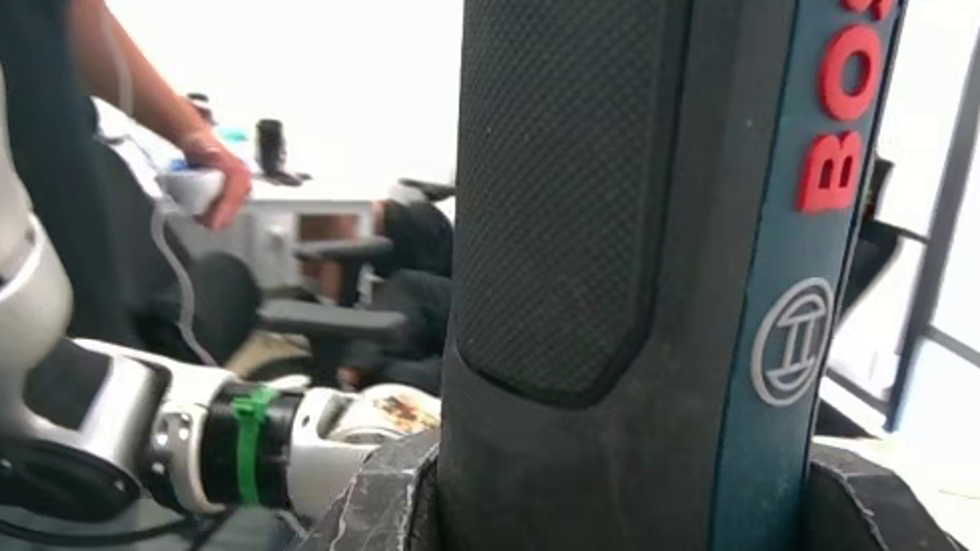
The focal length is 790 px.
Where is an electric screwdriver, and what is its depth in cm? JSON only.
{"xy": [677, 52], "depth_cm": 5.6}
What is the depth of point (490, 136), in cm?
6.4
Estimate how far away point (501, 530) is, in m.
0.072
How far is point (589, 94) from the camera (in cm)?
5.8
